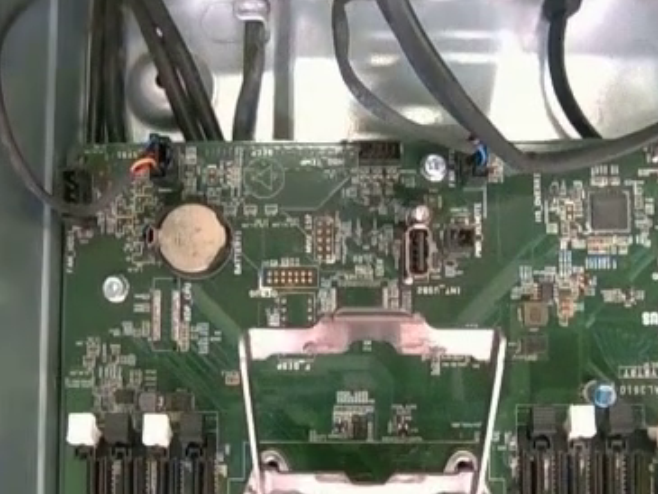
- Give me the range from the camera to the surface at (411, 439).
1) 39 mm
2) 117 mm
3) 203 mm
4) 67 mm
- 3
- Which is farther out, the cpu cover at pixel (370, 339) or the surface at (101, 89)?
1) the cpu cover at pixel (370, 339)
2) the surface at (101, 89)
- 2
- How far is the surface at (47, 368) from the cpu cover at pixel (370, 339)?
1) 21 mm
2) 57 mm
3) 94 mm
4) 35 mm
- 3
- camera to the surface at (319, 244) distance pls
1) 402 mm
2) 1431 mm
3) 213 mm
4) 759 mm
- 3
- Give me the range from the camera to the surface at (47, 368).
1) 205 mm
2) 364 mm
- 1
